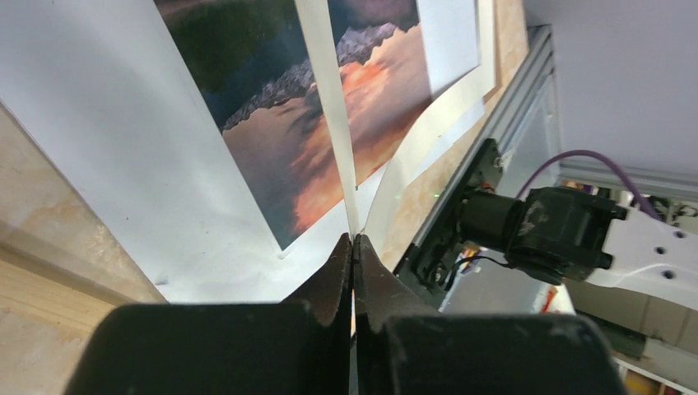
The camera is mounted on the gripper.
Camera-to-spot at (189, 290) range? 0.208m
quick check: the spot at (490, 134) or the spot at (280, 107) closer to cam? the spot at (280, 107)
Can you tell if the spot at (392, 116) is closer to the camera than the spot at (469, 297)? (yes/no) yes
